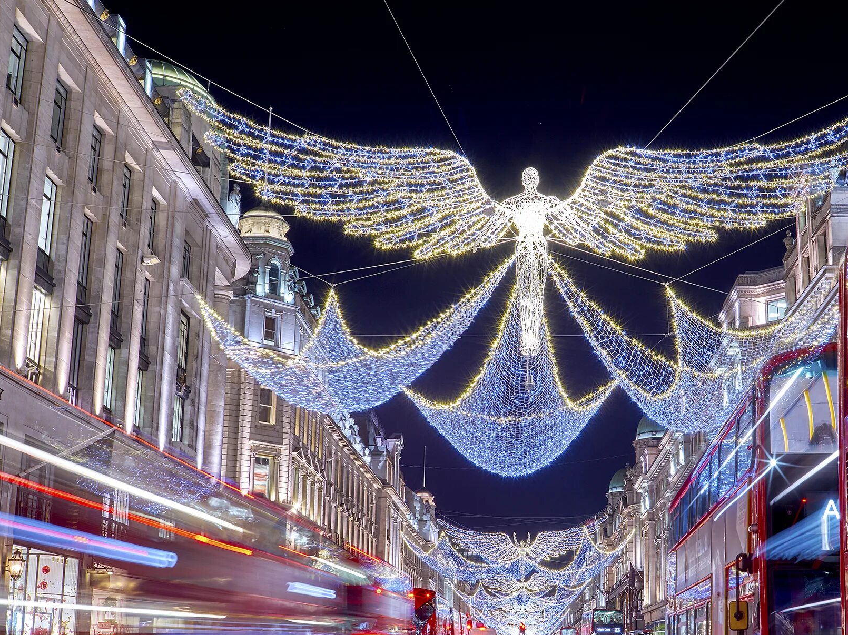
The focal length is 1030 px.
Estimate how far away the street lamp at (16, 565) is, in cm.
643.8
